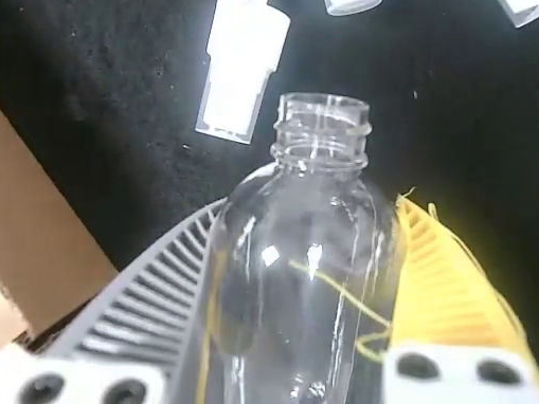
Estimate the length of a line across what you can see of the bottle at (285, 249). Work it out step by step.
True span ≈ 4.1 cm
Endpoints: (211, 240), (399, 265)
Apparent span = √((399 - 211)² + (265 - 240)²) = 190 px
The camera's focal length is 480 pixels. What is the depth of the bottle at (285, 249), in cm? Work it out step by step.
Depth = focal length · true span / apparent span = 480 · 4.1 / 190 = 10.4 cm
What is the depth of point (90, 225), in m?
0.178
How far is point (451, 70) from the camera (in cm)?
16.2
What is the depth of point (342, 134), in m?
0.105
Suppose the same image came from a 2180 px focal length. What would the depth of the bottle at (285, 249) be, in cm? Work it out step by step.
Depth = focal length · true span / apparent span = 2180 · 4.1 / 190 = 47.0 cm
